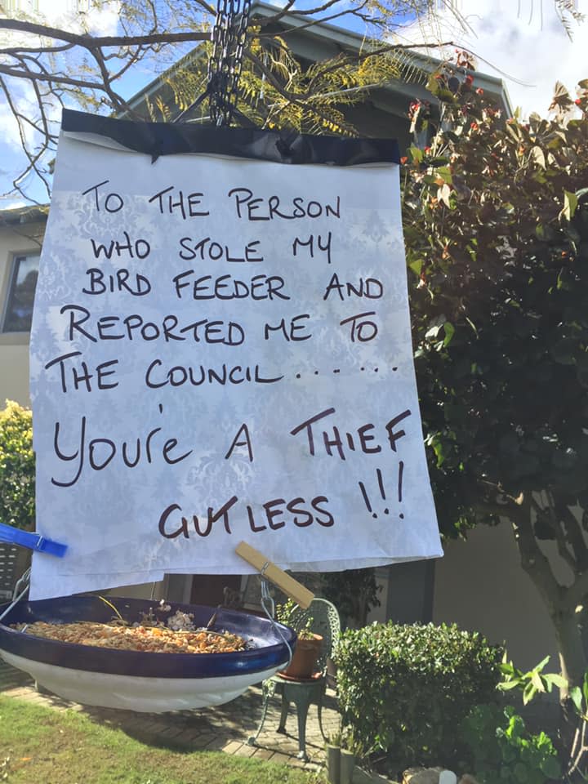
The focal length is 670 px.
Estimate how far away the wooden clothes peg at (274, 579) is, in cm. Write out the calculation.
Edges: (237, 545), (311, 603)
Real size ≈ 19.1 cm
Size in pixels = sqrt((311 - 237)^2 + (603 - 545)^2) = 94 px
Depth = focal length * real size / size in pixels = 670 * 19.1 / 94 = 136.1 cm
